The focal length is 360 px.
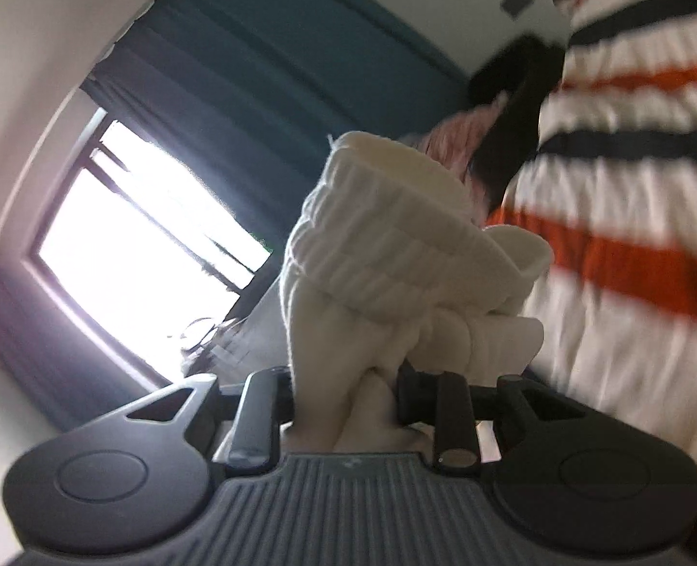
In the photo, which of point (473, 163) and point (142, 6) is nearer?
point (473, 163)

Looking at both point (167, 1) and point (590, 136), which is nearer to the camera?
point (590, 136)

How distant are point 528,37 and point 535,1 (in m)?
0.189

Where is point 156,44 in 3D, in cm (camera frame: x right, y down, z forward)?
(-105.4, -127.8, 142.7)

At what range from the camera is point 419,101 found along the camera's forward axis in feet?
5.418

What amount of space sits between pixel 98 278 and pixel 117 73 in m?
1.201

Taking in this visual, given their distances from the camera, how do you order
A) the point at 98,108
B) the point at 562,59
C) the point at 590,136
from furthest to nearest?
the point at 98,108 → the point at 562,59 → the point at 590,136

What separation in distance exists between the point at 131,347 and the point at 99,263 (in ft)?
1.769

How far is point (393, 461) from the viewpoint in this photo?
0.058 meters

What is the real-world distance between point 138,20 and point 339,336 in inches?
90.99

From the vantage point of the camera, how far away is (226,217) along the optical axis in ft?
5.924

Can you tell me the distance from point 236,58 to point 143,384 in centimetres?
184.1

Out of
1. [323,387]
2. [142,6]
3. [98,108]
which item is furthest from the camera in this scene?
[98,108]

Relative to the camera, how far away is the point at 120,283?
182.0cm

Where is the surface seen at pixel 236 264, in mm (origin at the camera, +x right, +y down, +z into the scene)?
(-599, -97, 1866)

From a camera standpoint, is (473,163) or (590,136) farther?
(473,163)

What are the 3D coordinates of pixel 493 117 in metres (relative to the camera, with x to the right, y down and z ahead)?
(0.536, -0.609, 1.154)

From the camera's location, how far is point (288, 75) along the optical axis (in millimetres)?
1551

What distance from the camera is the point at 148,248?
71.37 inches

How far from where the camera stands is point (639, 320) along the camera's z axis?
0.893ft

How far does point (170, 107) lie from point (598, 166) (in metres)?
1.807

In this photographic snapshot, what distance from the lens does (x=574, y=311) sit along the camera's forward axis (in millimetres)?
368

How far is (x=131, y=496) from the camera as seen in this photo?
0.139ft
